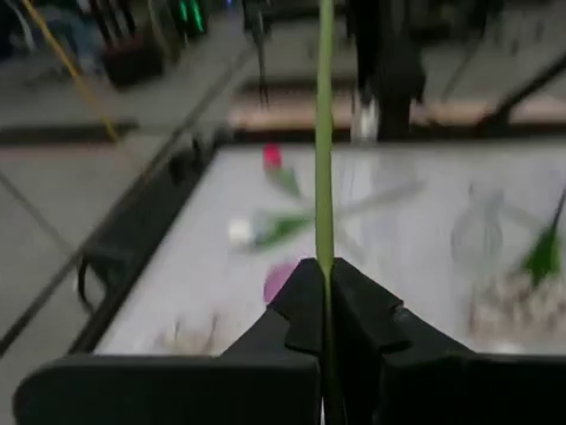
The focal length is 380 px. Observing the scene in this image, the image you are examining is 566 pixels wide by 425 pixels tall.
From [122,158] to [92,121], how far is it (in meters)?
0.930

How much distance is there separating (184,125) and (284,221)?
9.035 feet

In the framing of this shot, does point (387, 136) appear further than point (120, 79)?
No

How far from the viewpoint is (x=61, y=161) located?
116.12 inches

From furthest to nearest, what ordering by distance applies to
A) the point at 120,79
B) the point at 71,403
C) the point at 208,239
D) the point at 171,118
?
the point at 120,79 → the point at 171,118 → the point at 208,239 → the point at 71,403

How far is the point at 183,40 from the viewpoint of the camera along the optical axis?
195.39 inches

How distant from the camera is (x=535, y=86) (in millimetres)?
635

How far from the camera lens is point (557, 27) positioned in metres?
3.427

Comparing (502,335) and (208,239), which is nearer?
(502,335)

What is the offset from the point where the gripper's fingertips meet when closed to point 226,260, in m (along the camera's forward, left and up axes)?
(0.458, 0.094, -0.051)

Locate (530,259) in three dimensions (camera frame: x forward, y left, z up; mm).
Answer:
(483, -318, -60)

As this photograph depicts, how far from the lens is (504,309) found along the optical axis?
410mm

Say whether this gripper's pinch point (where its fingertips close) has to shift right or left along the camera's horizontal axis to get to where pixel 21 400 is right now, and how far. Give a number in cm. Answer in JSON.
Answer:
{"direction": "left", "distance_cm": 3.6}

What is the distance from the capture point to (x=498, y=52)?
10.481 ft

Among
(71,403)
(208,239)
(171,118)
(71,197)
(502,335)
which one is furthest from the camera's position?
(171,118)

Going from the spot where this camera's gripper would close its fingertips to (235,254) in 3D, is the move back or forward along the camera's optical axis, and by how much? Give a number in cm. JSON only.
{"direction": "forward", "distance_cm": 46.6}

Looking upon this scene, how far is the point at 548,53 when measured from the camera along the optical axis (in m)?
3.017

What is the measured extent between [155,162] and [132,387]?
2850mm

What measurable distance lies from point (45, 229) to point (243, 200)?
6.888 feet

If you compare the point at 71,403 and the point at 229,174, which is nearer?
the point at 71,403

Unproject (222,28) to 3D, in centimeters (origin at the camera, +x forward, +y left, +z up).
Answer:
(519.8, 82.5, 248.8)

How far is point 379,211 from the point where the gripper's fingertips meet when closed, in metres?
0.511

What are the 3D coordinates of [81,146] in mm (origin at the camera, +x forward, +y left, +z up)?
(3084, 1620, 527)

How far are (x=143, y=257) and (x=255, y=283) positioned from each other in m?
0.181

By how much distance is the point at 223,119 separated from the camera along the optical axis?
3.102 meters

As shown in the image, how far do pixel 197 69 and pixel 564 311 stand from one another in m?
4.292

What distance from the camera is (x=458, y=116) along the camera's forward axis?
0.759 m
